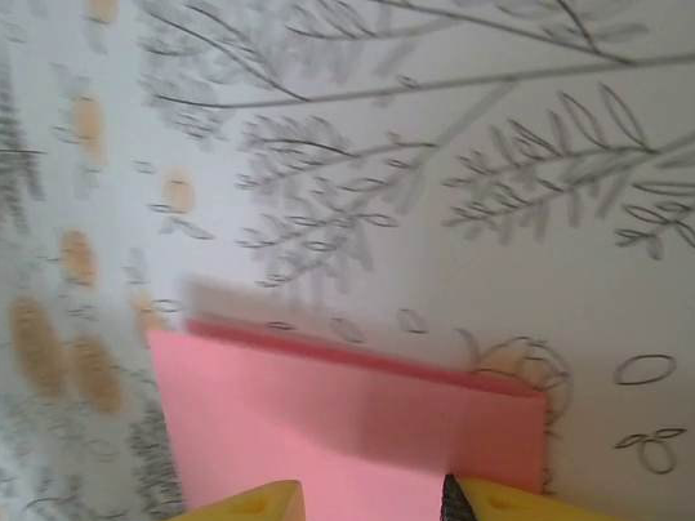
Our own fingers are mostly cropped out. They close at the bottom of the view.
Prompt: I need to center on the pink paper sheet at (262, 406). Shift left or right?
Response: Left, that's it.

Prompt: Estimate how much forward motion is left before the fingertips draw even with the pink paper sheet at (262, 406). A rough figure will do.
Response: The pink paper sheet at (262, 406) is 0.03 m ahead.

